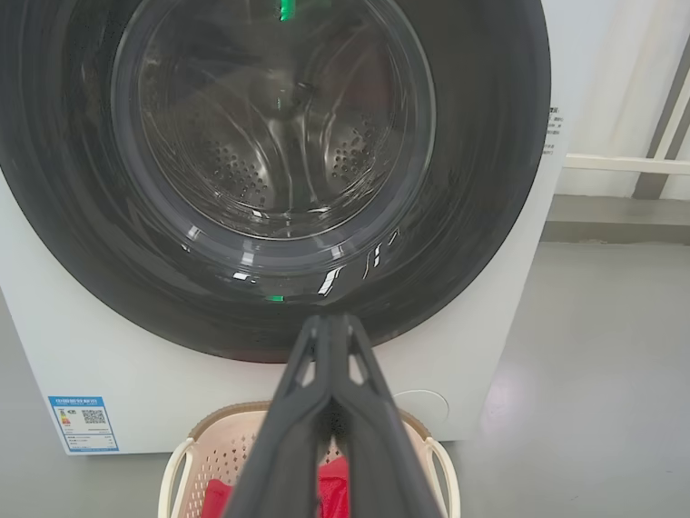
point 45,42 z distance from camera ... 31.7 cm
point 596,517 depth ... 57.4 cm
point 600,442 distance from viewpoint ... 68.6 cm
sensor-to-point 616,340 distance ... 93.2 cm
